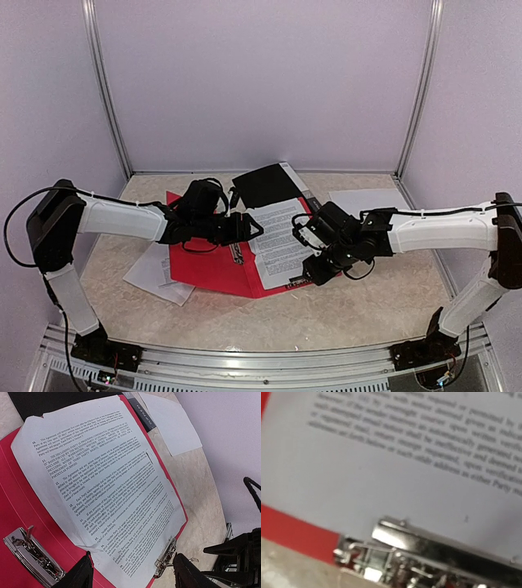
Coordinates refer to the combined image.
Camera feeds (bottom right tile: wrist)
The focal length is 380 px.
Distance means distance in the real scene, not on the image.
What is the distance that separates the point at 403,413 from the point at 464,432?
28 millimetres

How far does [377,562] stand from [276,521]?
5.2cm

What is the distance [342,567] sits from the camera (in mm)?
167

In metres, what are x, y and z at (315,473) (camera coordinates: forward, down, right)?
(0.169, -0.007, -0.034)

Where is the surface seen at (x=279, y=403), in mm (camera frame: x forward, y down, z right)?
(175, -41, -53)

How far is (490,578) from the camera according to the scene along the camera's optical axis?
0.152 metres

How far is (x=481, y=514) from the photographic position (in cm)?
15.5

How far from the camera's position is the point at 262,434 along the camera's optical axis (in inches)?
6.95

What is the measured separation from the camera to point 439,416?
0.523 ft

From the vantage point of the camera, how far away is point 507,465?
0.154 meters

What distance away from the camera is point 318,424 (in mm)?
170

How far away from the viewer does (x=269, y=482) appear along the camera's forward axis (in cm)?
17.4

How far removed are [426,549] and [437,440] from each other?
46 millimetres
